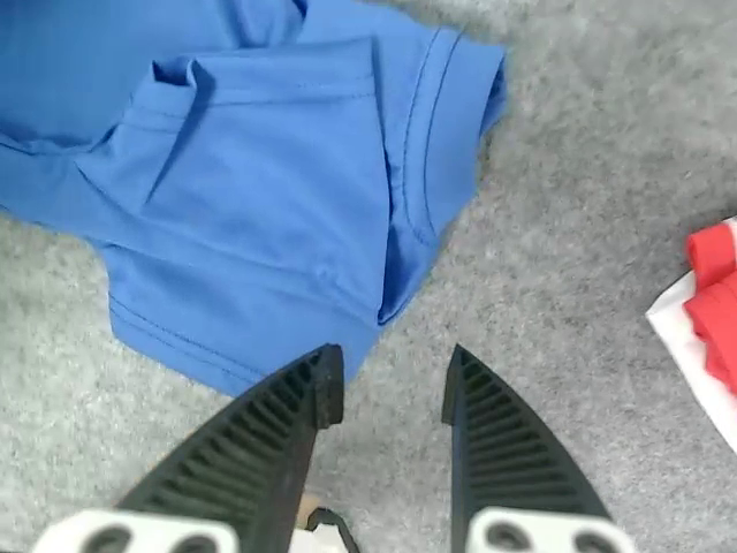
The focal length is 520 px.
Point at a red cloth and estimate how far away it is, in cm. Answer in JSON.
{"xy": [709, 247], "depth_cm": 21.7}
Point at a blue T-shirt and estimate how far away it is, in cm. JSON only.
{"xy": [259, 160], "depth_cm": 19.9}
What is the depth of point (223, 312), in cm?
23.5
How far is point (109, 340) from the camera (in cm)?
23.9
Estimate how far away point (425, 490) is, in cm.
26.3
